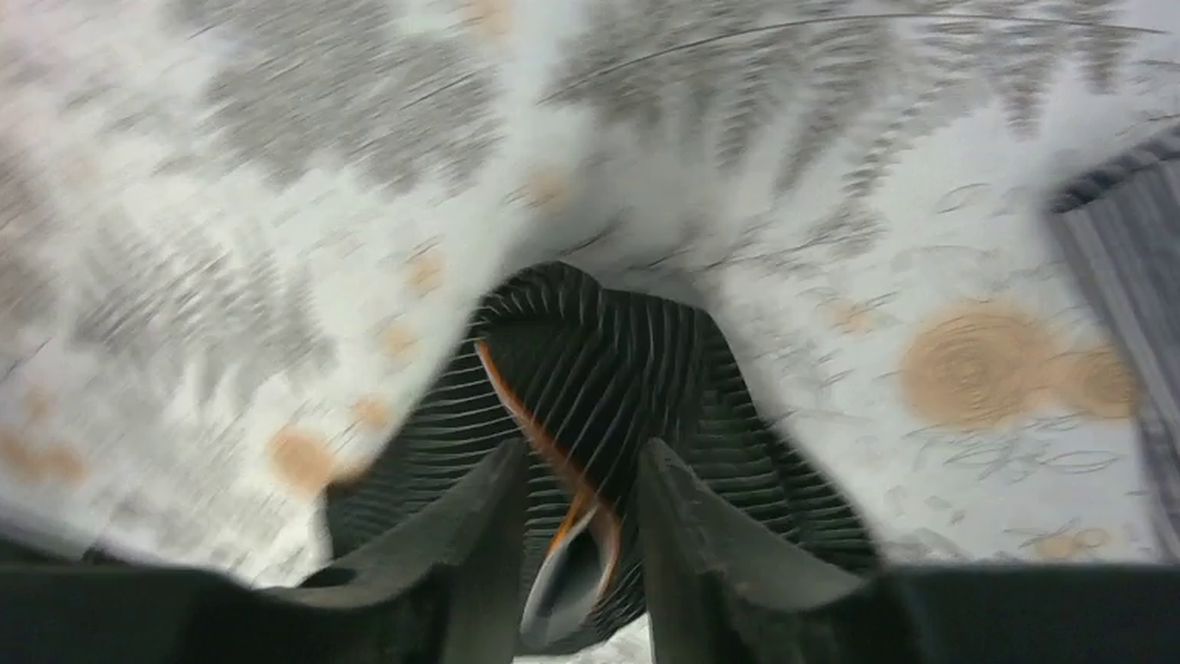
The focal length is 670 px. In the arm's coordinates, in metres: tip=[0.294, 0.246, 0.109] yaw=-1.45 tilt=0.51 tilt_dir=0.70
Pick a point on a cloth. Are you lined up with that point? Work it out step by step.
Cloth: pixel (1143, 212)
Going straight down, the gripper lands at: (657, 319)
Offset right in the picture ≈ 0.126 m
Offset up in the picture ≈ 0.041 m
Picture right, in the arm's axes = (cos(yaw), sin(yaw)) = (cos(-1.45), sin(-1.45)) = (0.121, -0.993)
Picture up, in the arm's axes = (-sin(yaw), cos(yaw)) = (0.993, 0.121)
Move = offset right × picture right + offset up × picture up = 0.126 × (0.121, -0.993) + 0.041 × (0.993, 0.121) = (0.056, -0.120) m
New position = tip + move = (0.294, 0.246) + (0.056, -0.120) = (0.350, 0.126) m
Distance to move = √(0.056² + (-0.120)²) = 0.132 m
Lined up (within 0.02 m)? 0.132 ≥ 0.02, so no
